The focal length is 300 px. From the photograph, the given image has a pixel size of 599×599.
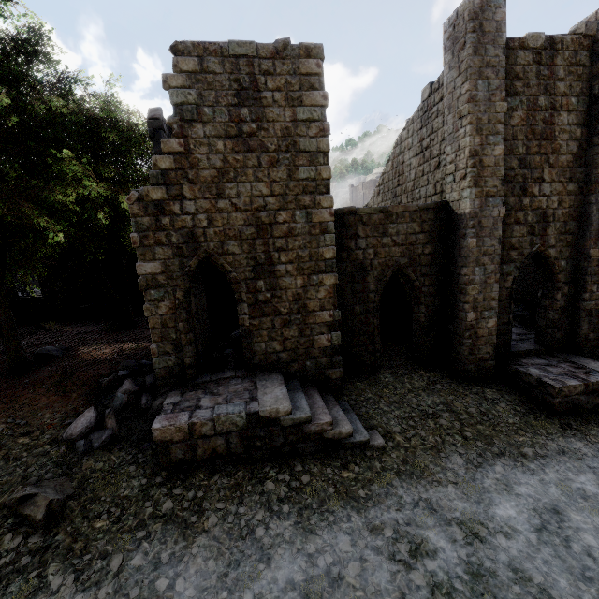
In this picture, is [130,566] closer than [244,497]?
Yes

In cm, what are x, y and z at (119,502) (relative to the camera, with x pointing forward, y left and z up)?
(675, 406, -456)

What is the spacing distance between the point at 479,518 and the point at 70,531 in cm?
877

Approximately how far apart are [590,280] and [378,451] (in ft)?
34.9

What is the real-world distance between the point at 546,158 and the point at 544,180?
0.73 metres

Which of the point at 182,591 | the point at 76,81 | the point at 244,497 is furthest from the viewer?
the point at 76,81

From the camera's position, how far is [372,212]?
10.9 metres

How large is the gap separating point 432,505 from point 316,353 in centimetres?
508

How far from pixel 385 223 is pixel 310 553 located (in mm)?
9869

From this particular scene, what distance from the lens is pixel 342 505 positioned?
6816 millimetres

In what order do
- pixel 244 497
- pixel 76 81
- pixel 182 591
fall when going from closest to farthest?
pixel 182 591
pixel 244 497
pixel 76 81

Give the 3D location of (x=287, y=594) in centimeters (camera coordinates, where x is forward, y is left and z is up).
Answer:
(530, 21, -522)

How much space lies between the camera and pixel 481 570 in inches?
228

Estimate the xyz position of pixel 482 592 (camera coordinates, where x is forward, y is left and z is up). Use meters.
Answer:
(5.45, -3.33, -5.34)

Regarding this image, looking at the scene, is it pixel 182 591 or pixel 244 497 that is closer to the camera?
pixel 182 591

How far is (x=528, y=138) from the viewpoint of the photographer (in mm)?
10555

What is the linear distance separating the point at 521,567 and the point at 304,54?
43.7ft

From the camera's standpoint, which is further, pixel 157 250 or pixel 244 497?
pixel 157 250

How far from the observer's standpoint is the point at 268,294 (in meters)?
9.62

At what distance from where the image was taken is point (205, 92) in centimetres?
838

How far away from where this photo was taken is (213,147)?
8648mm

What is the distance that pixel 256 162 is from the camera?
8.92m

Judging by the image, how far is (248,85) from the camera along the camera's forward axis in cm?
855
